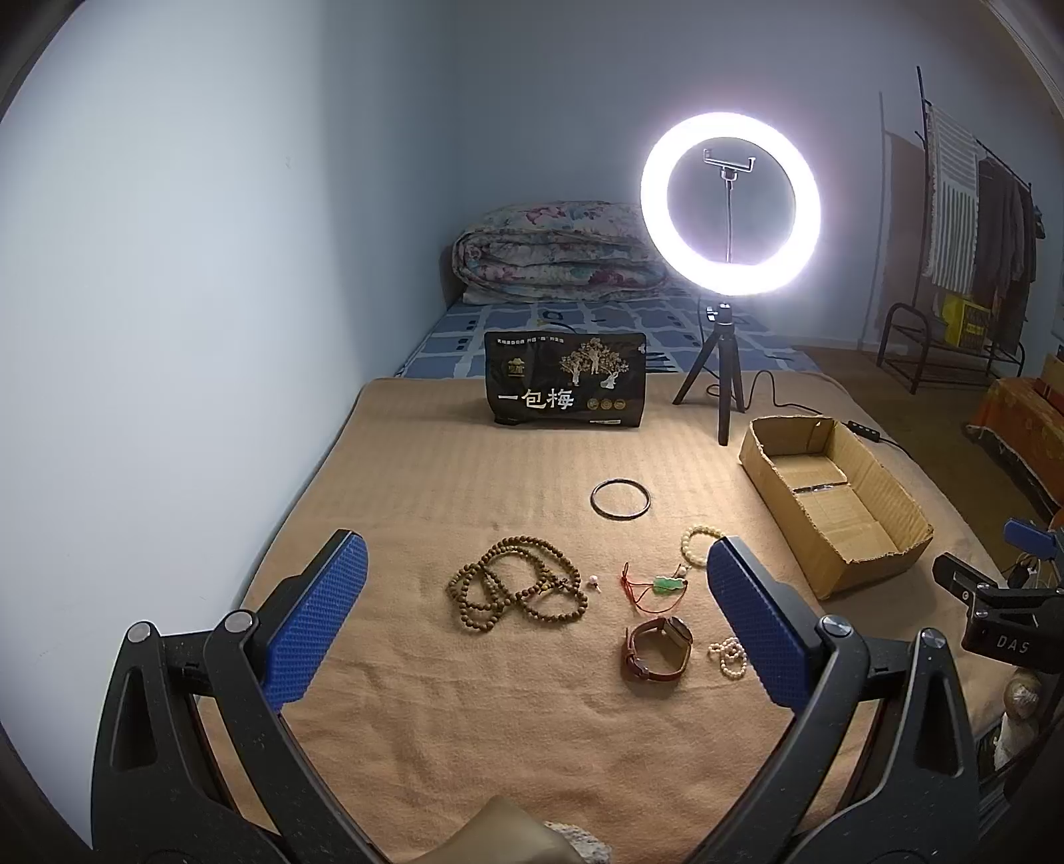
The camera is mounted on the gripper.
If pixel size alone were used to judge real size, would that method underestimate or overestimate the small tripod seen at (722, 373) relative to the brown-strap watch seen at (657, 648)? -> underestimate
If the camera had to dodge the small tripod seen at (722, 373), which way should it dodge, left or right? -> left
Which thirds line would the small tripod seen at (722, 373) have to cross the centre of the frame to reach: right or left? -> left
